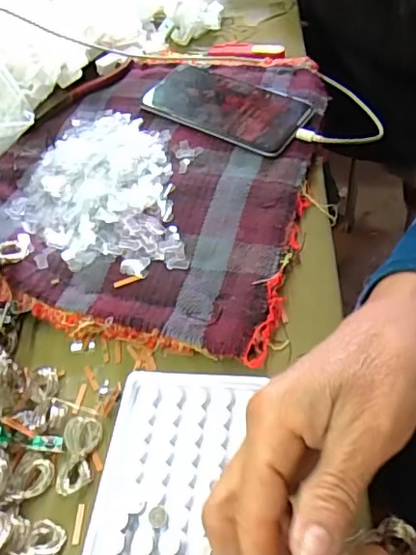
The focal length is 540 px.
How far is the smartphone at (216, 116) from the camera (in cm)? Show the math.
Opposite edges: (152, 86), (296, 135)
True size across the line of sight ≈ 14.6 cm
Apparent size = √((296 − 152)² + (135 − 86)²) = 152 px
Depth = focal length × true size ÷ apparent size = 540 × 14.6 ÷ 152 = 51.9 cm
